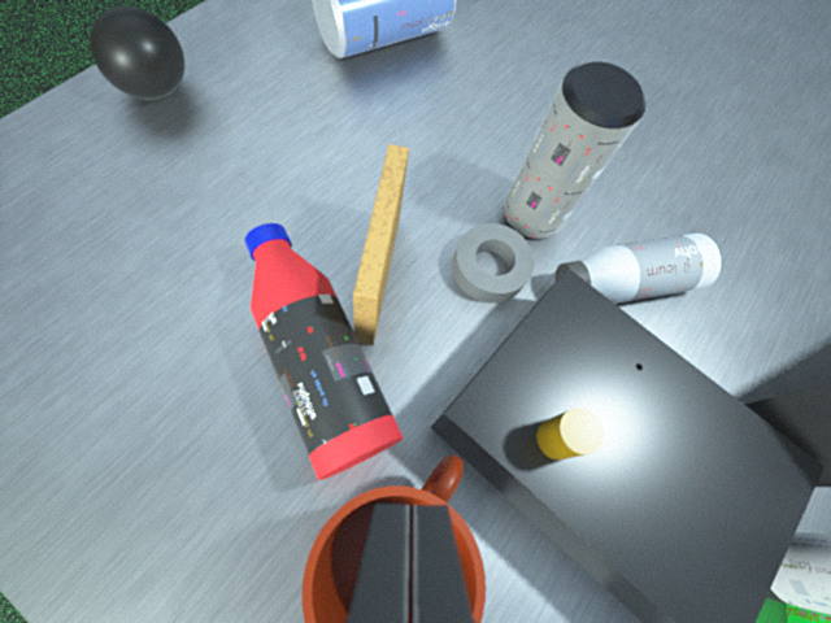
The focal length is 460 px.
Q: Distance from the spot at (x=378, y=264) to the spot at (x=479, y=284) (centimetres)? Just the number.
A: 10.6
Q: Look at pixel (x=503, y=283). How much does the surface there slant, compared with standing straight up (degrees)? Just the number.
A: 90
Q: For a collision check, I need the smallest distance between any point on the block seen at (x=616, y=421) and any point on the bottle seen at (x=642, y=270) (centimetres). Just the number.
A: 0.4
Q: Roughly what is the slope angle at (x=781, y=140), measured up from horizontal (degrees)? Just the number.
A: 0
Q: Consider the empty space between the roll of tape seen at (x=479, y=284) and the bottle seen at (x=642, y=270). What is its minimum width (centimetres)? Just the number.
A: 1.8
